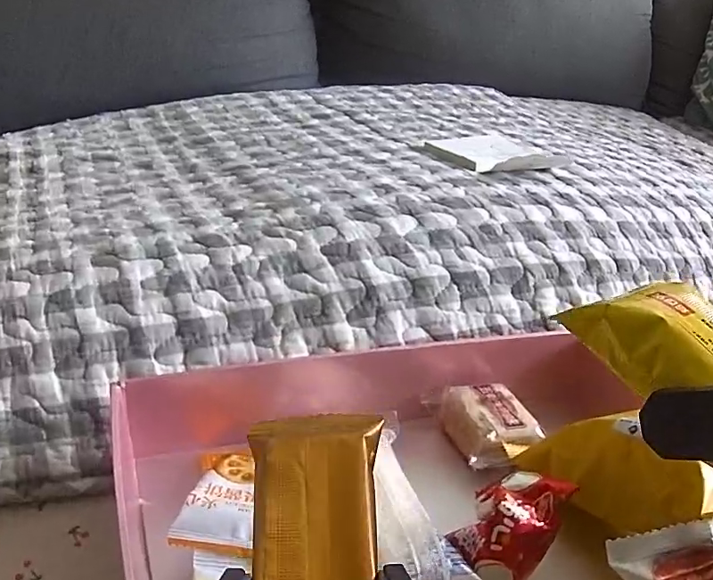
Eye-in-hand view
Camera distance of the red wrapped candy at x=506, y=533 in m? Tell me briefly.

Maybe 0.228 metres.

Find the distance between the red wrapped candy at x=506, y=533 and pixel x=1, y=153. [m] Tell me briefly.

Around 0.553 metres, point to point.

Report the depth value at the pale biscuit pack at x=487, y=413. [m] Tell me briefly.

Approximately 0.309 metres.

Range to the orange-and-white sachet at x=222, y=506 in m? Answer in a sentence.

I'd estimate 0.245 metres.

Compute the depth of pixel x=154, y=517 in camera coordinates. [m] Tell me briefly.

Somewhere near 0.260 metres.

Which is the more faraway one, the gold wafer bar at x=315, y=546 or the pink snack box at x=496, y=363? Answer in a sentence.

The pink snack box is further.

